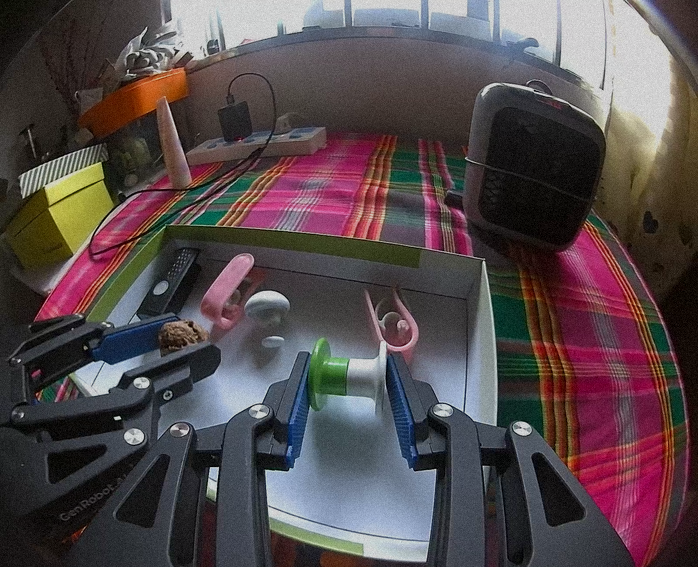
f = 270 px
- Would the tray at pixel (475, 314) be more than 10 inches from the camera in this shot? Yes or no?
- No.
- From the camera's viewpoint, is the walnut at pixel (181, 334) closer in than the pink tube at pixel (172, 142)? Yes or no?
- Yes.
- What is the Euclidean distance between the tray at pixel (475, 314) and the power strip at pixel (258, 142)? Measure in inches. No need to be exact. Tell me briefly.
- About 15 inches, straight-line.
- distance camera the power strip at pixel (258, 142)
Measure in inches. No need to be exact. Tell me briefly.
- About 14 inches.
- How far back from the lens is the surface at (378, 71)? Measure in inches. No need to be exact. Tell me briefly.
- About 14 inches from the camera.
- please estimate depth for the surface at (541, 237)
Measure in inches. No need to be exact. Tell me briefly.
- Depth: 7 inches.
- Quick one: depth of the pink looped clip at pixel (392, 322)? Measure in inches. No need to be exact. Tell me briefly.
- Around 5 inches.
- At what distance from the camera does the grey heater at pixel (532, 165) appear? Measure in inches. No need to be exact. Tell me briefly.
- Around 6 inches.
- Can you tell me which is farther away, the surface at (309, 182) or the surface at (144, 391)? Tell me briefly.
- The surface at (309, 182) is farther.
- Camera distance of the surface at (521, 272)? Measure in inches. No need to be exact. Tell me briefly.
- 7 inches from the camera.
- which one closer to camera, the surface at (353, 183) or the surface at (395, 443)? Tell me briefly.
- The nearer one is the surface at (395, 443).
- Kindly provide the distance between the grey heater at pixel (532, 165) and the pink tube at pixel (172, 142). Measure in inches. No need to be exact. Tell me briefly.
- roughly 16 inches
